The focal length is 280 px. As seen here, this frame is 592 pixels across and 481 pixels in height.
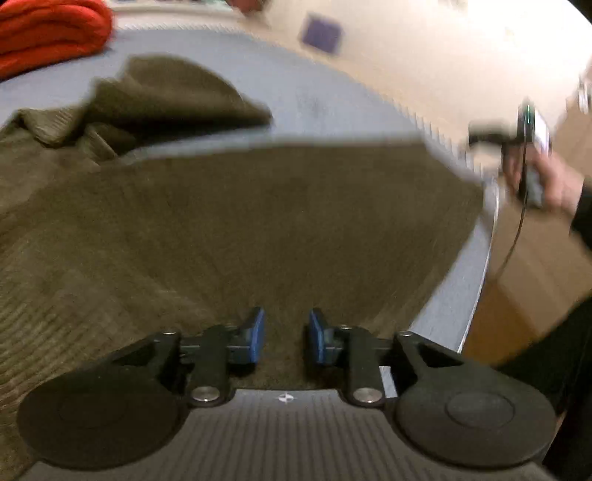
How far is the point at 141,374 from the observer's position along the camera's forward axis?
0.061 metres

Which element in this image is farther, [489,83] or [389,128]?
[489,83]

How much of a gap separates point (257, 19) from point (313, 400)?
5.580 ft

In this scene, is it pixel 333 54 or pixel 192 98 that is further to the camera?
pixel 333 54

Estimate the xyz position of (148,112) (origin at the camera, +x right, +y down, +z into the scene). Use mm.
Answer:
(-133, -128, 214)

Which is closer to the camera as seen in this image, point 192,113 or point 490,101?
point 192,113

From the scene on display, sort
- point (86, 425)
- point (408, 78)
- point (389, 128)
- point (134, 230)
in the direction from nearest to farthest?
point (86, 425) → point (134, 230) → point (389, 128) → point (408, 78)

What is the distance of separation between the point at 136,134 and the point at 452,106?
1.293 metres

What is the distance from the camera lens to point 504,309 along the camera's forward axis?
0.961 m

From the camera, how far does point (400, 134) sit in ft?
1.999

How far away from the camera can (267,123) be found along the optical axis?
0.357 m

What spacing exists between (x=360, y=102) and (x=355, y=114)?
0.160 m

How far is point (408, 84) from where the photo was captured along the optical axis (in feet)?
3.504

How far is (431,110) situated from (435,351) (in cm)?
134.3

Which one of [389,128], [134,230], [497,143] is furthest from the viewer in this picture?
[389,128]

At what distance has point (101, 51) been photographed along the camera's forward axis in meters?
0.484

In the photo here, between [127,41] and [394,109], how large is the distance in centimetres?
97.1

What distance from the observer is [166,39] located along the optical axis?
704mm

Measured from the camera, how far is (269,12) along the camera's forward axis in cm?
112.3

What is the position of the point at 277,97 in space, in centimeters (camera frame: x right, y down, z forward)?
(-2.5, -30.4, 49.6)

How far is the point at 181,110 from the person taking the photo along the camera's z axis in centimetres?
23.7

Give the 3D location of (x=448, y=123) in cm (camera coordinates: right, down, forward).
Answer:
(73.9, -58.0, 102.9)

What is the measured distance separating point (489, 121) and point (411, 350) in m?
1.325
